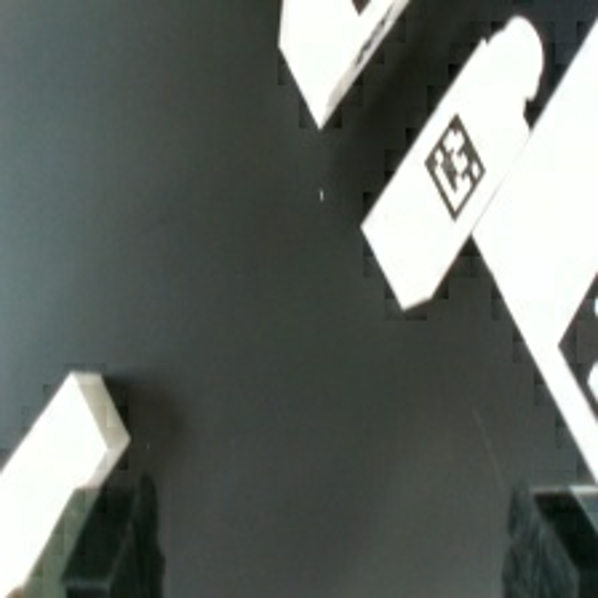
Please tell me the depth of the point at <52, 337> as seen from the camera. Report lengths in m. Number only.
0.184
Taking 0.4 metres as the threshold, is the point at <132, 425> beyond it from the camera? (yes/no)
No
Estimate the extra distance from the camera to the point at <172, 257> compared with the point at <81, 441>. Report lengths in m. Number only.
0.038
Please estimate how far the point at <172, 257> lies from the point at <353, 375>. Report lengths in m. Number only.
0.090
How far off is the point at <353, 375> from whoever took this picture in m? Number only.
0.199
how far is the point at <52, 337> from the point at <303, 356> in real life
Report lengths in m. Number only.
0.110
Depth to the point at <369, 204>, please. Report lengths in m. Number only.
0.206
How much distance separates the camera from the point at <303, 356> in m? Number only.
0.197
